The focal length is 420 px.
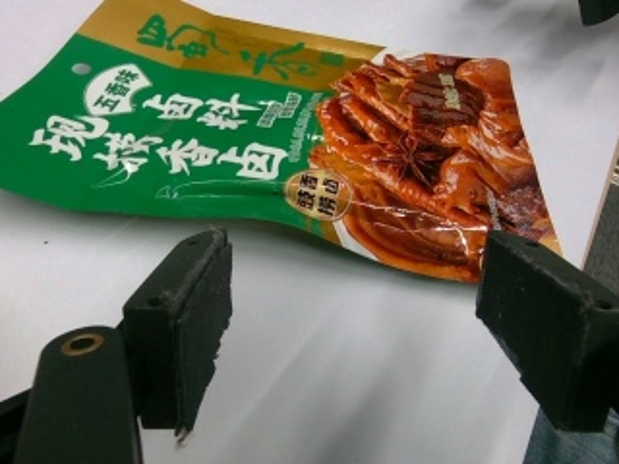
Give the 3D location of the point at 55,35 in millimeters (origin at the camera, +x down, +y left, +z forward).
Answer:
(-114, 148, 246)

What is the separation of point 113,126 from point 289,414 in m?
0.15

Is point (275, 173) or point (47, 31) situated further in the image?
point (47, 31)

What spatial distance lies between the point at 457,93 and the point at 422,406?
162mm

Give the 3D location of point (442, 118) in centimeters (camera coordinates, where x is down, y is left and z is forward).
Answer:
(-5.6, -6.5, 20.4)

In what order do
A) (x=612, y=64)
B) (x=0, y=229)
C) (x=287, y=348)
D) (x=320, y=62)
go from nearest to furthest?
(x=287, y=348)
(x=0, y=229)
(x=320, y=62)
(x=612, y=64)

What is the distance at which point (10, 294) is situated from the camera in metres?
0.15

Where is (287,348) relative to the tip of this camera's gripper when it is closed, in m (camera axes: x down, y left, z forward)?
(0.032, 0.020, 0.029)

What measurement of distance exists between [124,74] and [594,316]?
22.3 cm

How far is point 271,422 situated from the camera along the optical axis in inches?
5.04

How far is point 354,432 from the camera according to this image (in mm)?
128

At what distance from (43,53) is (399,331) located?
0.24 m

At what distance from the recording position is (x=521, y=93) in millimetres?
243

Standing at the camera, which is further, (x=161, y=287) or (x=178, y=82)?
(x=178, y=82)

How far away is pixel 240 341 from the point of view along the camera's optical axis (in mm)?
143

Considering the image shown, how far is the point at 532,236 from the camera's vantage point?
6.50 inches

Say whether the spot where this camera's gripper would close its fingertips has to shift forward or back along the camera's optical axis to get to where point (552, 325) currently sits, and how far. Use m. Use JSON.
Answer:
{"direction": "back", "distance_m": 0.038}

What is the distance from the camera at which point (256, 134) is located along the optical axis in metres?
0.19

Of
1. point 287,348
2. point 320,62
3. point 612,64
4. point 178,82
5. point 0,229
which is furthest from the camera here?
point 612,64

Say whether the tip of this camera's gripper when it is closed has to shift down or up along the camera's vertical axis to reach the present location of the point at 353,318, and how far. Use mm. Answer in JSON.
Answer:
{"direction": "down", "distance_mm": 23}

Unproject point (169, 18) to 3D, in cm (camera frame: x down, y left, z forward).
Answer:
(-12.6, 8.2, 24.8)

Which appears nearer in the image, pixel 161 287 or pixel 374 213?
pixel 161 287

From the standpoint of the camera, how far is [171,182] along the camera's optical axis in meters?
0.17

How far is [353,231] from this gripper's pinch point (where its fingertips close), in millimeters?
48

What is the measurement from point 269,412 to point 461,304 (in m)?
0.08

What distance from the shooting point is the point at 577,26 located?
302mm

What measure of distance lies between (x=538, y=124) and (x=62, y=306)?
0.24 metres
